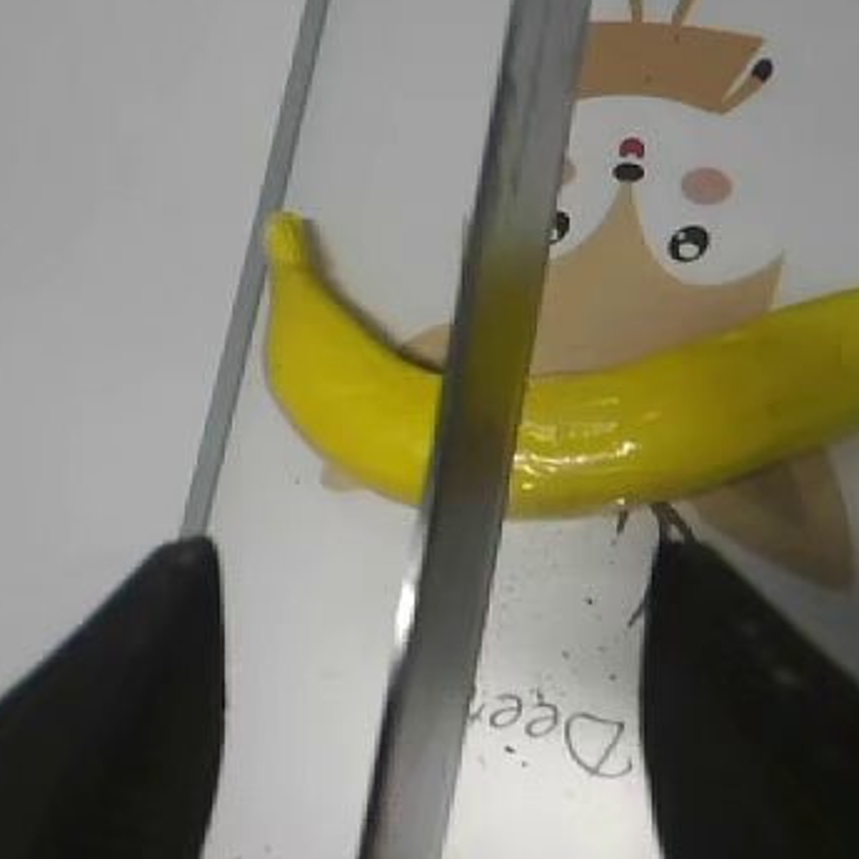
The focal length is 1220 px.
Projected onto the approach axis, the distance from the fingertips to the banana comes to 158mm.
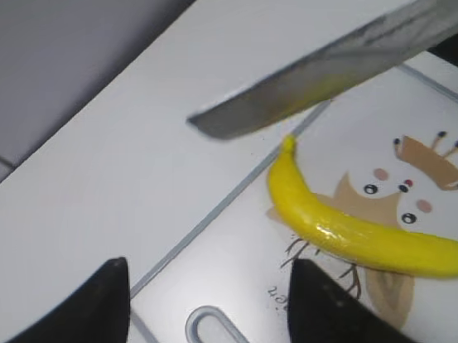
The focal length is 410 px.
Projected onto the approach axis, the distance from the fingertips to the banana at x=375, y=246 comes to 174mm.
